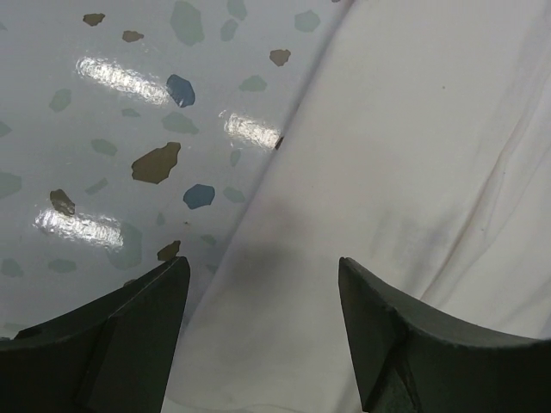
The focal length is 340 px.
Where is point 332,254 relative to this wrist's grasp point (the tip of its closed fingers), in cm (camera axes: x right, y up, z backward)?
(3.8, -0.1, -4.4)

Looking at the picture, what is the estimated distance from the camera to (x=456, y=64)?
198 mm

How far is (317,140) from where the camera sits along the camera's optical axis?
0.594 feet

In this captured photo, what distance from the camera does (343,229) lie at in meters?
0.19

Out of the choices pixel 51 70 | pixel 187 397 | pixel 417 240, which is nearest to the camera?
pixel 51 70

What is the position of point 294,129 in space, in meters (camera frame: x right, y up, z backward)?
(0.007, 0.042, -0.177)

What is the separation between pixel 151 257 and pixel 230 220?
0.141ft

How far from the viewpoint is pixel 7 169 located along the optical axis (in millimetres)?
144

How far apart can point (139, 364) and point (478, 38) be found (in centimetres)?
24.1

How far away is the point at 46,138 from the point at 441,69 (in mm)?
211

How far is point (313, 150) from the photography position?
18.1 centimetres

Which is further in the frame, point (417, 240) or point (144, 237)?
point (417, 240)

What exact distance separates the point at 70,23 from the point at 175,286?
0.401 feet

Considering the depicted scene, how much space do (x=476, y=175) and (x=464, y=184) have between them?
0.035ft

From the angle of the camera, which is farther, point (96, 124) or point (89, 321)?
point (96, 124)

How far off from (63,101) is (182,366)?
0.14 metres

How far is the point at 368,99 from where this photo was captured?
0.19 m

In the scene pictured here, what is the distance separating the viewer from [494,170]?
0.22 meters

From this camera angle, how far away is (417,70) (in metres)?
0.19

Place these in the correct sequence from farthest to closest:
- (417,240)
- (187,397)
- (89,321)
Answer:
(417,240), (187,397), (89,321)

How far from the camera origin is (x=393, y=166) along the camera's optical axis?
0.642ft

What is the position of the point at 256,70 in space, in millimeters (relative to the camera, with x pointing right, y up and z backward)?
(-13, 69, -168)

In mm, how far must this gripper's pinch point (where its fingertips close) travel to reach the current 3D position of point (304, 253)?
44

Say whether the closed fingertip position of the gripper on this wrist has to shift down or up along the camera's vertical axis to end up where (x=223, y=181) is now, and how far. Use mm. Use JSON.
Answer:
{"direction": "up", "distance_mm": 38}

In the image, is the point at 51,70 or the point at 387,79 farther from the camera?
the point at 387,79

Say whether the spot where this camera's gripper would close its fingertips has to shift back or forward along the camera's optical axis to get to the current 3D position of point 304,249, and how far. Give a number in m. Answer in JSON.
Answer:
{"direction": "forward", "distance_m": 0.039}

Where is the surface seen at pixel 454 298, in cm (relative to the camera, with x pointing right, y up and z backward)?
(11.4, -5.9, -22.0)
